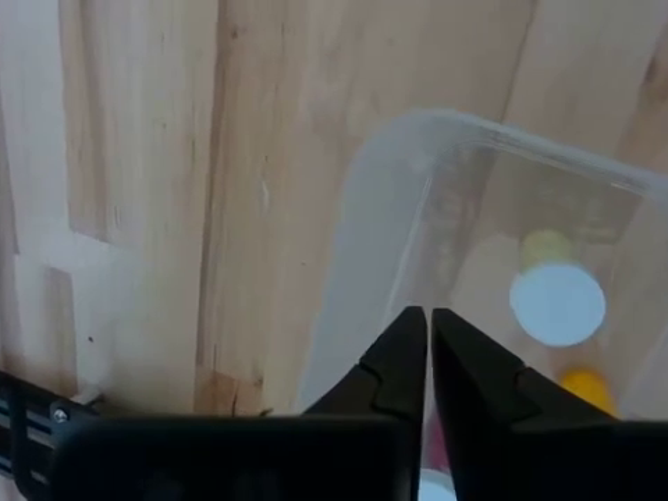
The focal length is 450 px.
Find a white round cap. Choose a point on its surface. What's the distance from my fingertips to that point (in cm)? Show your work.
Where the fingertips would meet: pixel (433, 333), depth ≈ 11.0 cm
White round cap: pixel (557, 297), depth ≈ 14.0 cm
Forward = object depth - fingertip depth = 14.0 - 11.0 = 3.0 cm
Right of the fingertips ≈ 4.2 cm
Down from the fingertips ≈ -0.6 cm
Distance = sqrt(forward^2 + right^2 + down^2) = sqrt(3.0^2 + 4.2^2 + (-0.6)^2) = 5.2 cm
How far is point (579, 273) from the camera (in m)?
0.137
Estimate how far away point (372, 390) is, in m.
0.066
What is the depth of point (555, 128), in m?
0.186
